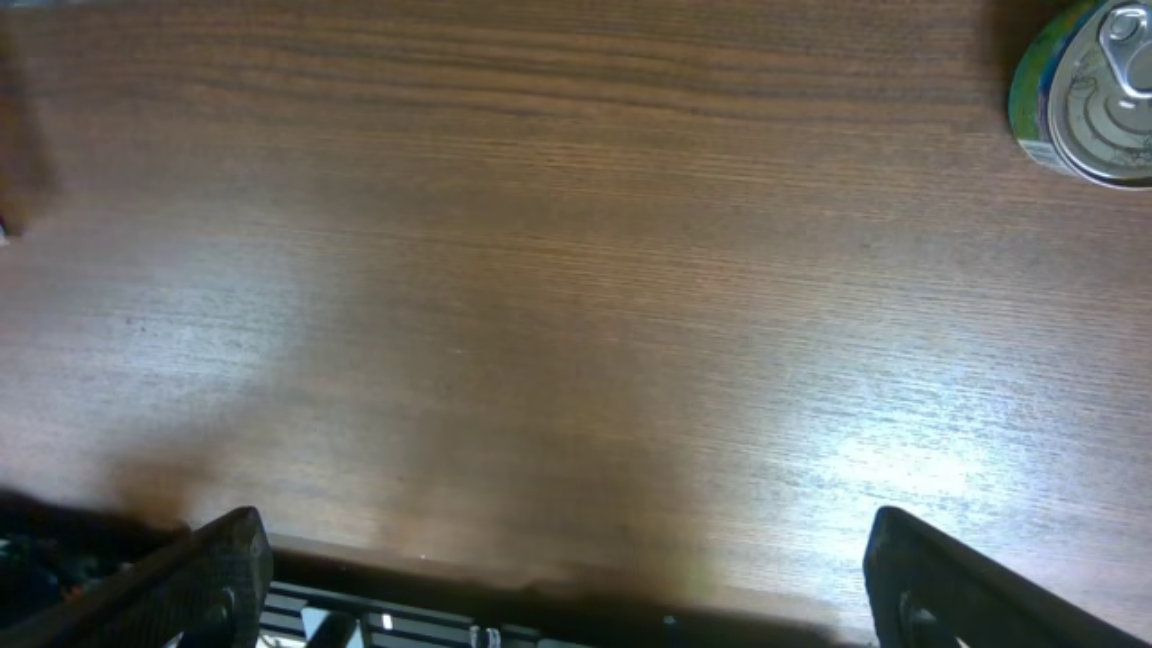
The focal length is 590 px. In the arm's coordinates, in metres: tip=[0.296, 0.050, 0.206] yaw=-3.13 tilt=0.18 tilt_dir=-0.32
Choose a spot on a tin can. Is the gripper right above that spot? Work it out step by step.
Tin can: pixel (1082, 83)
Going straight down, the gripper lands at: (646, 238)
Gap right in the picture ≈ 0.157 m
Gap up in the picture ≈ 0.072 m
Picture right, in the arm's axes = (cos(yaw), sin(yaw)) = (cos(-3.13), sin(-3.13)) = (-1.000, -0.012)
Picture up, in the arm's axes = (-sin(yaw), cos(yaw)) = (0.012, -1.000)
Move = gap right * picture right + gap up * picture up = 0.157 * (-1.000, -0.012) + 0.072 * (0.012, -1.000) = (-0.156, -0.074) m
Goal = tip + move = (0.296, 0.050) + (-0.156, -0.074) = (0.140, -0.024) m
Length of the move = sqrt((-0.156)^2 + (-0.074)^2) = 0.173 m
Lined up (within 0.02 m)? 0.173 >= 0.02, so no
